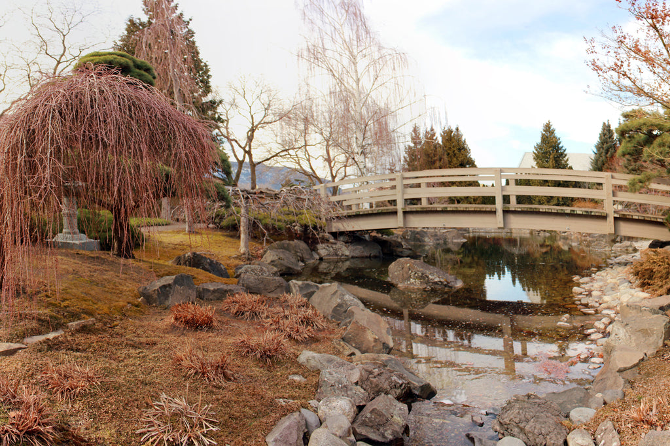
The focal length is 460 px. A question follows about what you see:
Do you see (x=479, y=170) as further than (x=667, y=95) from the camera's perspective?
Yes

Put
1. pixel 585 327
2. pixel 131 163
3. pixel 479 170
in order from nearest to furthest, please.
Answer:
pixel 131 163, pixel 585 327, pixel 479 170

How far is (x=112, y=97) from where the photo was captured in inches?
156

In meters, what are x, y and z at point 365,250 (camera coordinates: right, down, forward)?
(1.05, 0.96, 16.00)

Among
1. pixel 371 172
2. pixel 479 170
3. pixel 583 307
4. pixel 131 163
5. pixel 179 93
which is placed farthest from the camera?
pixel 371 172

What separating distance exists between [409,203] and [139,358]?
22167mm

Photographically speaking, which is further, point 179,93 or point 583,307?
point 179,93

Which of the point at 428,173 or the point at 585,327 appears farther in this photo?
the point at 428,173

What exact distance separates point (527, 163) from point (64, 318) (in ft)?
116

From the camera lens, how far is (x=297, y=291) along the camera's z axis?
24.5 feet

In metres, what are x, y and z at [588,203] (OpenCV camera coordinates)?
(12.14, -0.96, 22.22)

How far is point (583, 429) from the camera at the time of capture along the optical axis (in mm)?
3512

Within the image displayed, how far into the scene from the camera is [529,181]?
25.3 m

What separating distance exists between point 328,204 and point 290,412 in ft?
34.0

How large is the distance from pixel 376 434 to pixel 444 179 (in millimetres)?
10143

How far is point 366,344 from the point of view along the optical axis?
542cm

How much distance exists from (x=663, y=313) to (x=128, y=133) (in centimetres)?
593

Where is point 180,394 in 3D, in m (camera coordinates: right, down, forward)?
(-1.14, 1.27, 3.43)

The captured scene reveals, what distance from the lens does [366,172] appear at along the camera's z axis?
18.4 meters

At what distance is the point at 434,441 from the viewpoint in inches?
147

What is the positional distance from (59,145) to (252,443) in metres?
2.86

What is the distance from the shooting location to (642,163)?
33.2ft

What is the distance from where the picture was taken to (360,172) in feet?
62.8
